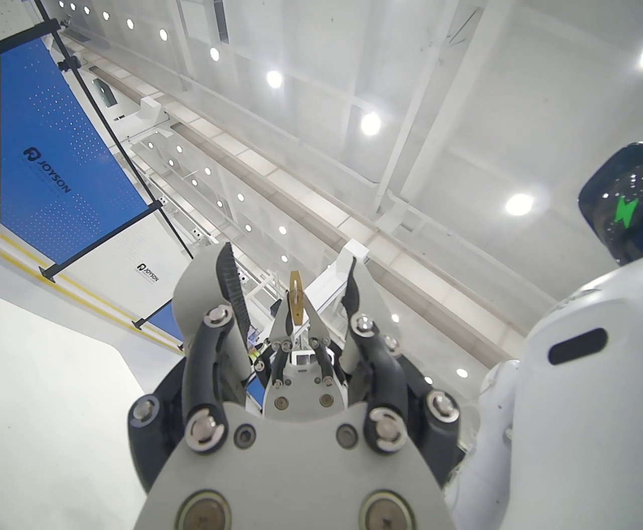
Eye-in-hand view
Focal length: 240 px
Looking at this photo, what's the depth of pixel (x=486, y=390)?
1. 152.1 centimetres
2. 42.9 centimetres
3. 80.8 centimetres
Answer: 2.
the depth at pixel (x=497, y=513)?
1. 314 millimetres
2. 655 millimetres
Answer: 1.
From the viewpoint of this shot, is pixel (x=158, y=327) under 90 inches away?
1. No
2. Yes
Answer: 1.
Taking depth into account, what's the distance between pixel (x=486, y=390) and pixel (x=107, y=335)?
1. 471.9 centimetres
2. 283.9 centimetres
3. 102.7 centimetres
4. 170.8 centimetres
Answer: 2.
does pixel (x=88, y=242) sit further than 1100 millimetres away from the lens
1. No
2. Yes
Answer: 2.
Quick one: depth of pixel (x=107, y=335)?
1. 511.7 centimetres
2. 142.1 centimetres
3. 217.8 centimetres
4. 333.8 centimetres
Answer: 3.
